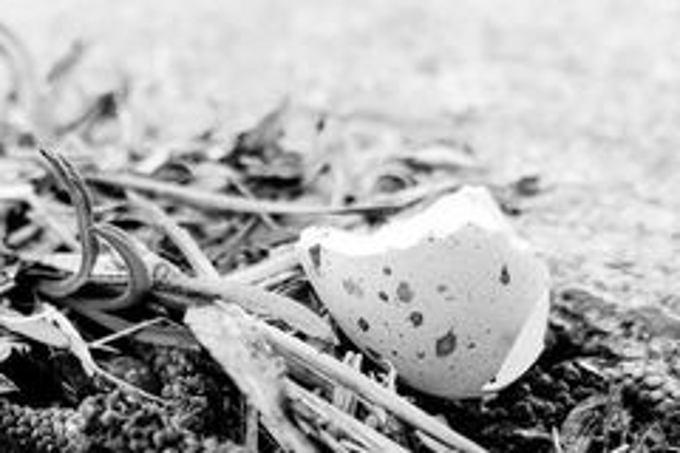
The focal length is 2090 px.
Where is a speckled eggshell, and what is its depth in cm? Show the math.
Position in the image: (437, 293)
Edges: (298, 250), (545, 327)
Span in the image = √((545 - 298)² + (327 - 250)²) = 259 px
Physical span ≈ 2.1 cm
Depth = focal length × physical span / span in the image = 2090 × 2.1 / 259 = 16.9 cm
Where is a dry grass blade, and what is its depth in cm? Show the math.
Position in the image: (259, 202)
Edges: (86, 179), (451, 188)
Span in the image = √((451 - 86)² + (188 - 179)²) = 365 px
Physical span ≈ 3.6 cm
Depth = focal length × physical span / span in the image = 2090 × 3.6 / 365 = 20.6 cm
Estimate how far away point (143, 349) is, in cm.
18.2
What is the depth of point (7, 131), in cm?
24.2
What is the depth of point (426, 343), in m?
0.174
